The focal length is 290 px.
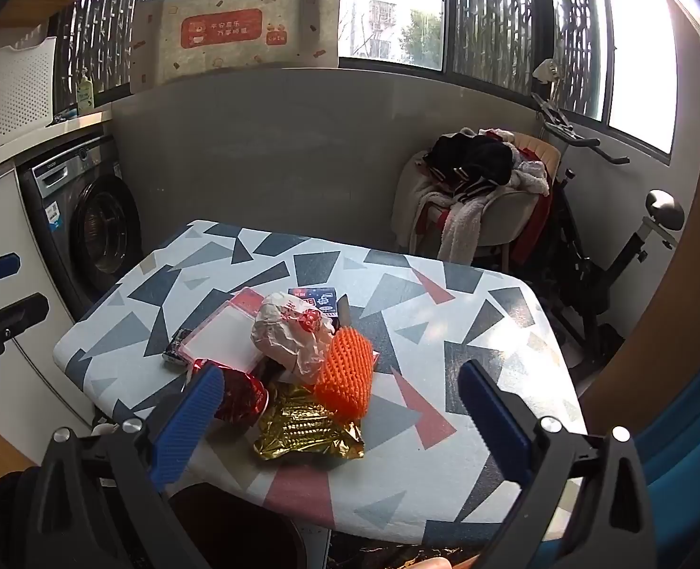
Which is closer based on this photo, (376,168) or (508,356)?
(508,356)

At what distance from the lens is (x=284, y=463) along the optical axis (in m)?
0.293

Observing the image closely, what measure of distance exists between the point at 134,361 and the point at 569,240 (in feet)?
5.176

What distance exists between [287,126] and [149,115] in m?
0.640

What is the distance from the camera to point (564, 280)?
109.2 cm

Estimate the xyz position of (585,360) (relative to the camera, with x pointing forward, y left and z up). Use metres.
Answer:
(1.059, -1.171, -0.377)

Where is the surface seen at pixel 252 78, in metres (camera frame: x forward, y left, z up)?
(0.933, 0.395, 0.847)

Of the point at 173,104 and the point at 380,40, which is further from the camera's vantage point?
the point at 380,40

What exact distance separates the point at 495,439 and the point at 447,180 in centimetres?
119.5

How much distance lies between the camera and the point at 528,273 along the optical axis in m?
1.263

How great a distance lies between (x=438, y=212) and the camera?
1111mm

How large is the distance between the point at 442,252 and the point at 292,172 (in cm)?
74.5

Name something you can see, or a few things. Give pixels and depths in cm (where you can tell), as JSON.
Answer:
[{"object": "blue box", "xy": [314, 298]}, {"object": "orange foam net", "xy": [344, 375]}, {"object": "dark bin", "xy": [238, 539]}, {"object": "crumpled wrapper", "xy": [292, 335], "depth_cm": 35.9}, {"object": "white basket", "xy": [20, 94]}, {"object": "chair", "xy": [510, 219], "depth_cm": 97.1}]

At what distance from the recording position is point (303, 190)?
4.275 ft

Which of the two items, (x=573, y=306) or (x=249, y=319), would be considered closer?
(x=249, y=319)

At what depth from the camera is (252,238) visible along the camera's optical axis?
0.728 m

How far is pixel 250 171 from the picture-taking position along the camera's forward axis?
1190 millimetres

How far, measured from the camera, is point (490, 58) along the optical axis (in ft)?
3.946
